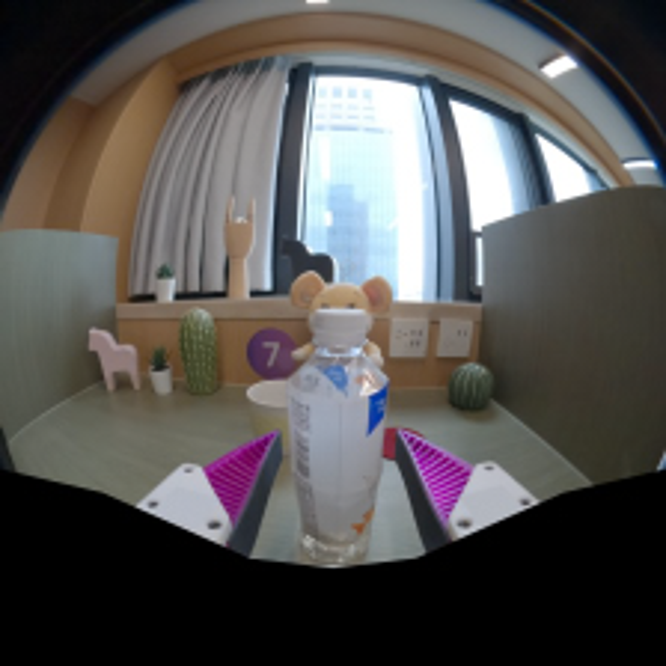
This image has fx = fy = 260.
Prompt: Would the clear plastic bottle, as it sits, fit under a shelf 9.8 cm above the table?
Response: No

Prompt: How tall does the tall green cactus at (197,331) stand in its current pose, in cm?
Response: 17.0 cm

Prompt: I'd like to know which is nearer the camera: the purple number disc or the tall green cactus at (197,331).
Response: The tall green cactus

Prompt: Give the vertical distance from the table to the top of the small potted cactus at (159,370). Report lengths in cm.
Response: 9.5 cm

